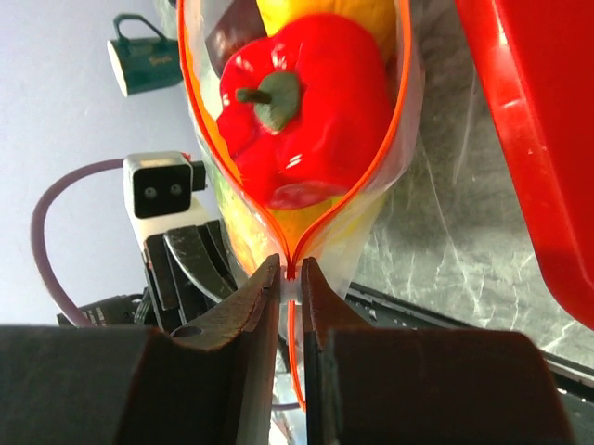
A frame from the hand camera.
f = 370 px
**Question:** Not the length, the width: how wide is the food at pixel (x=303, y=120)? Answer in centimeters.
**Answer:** 7.4 centimeters

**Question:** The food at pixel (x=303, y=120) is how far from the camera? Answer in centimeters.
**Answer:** 15.1 centimeters

